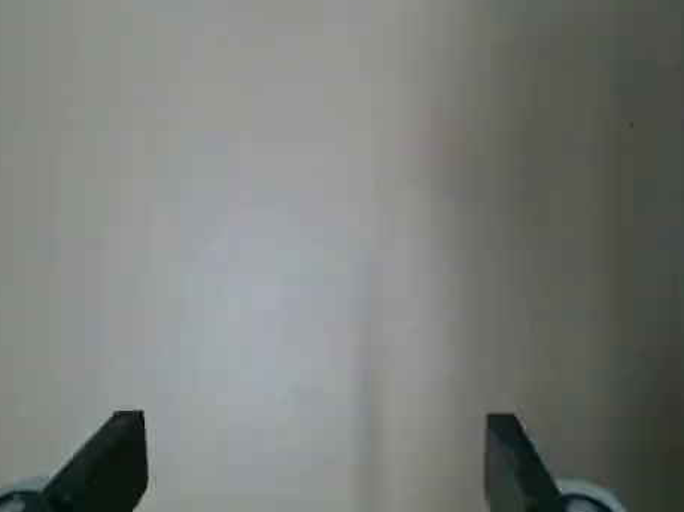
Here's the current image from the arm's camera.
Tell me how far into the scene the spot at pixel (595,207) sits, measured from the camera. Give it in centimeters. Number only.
59.8
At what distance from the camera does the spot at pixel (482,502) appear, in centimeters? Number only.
64.5
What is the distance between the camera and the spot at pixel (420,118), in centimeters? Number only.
59.3
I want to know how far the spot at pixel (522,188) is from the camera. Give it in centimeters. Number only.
59.8
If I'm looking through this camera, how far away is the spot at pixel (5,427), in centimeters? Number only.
65.8
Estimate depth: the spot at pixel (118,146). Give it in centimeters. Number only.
61.0
